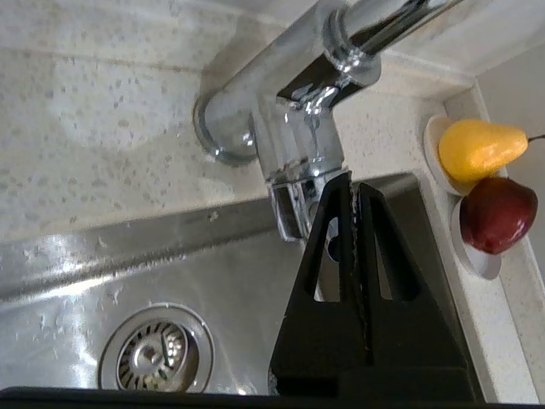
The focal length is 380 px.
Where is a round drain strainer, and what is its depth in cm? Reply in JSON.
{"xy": [157, 358], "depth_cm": 38.0}
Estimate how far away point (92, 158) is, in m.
0.19
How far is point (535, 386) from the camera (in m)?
0.49
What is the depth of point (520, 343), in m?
0.49
